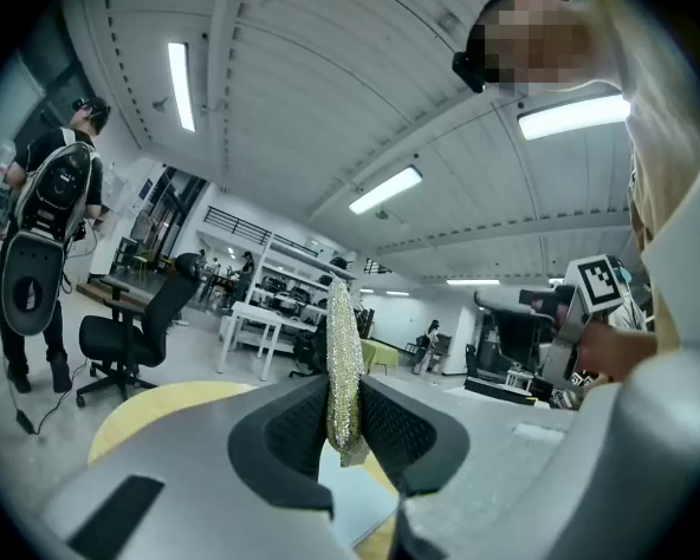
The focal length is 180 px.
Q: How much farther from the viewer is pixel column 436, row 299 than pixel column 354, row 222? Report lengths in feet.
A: 7.0 feet
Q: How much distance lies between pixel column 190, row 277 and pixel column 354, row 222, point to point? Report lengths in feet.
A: 10.4 feet
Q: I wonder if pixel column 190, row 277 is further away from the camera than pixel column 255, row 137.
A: no
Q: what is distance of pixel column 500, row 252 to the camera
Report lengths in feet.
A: 9.3 feet
